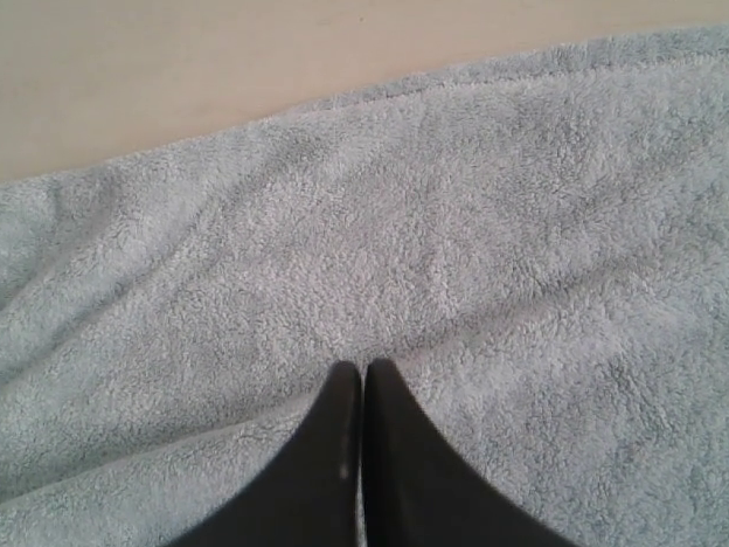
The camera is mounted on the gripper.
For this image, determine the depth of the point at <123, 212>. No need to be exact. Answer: 37cm
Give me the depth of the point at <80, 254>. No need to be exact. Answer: 37cm
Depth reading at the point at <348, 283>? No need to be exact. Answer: 31cm
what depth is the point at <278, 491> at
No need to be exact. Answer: 7cm
